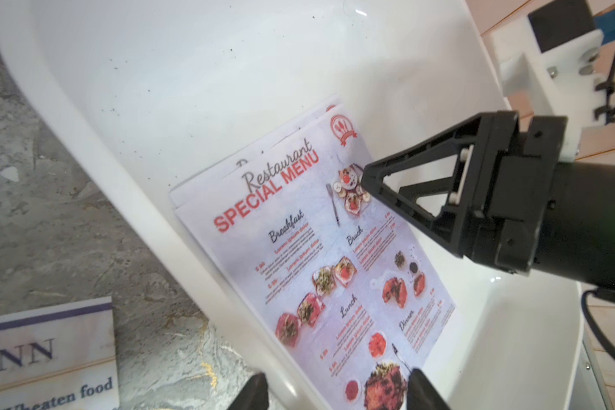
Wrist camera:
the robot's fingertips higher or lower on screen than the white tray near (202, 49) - lower
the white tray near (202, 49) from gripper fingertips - 0.17 m
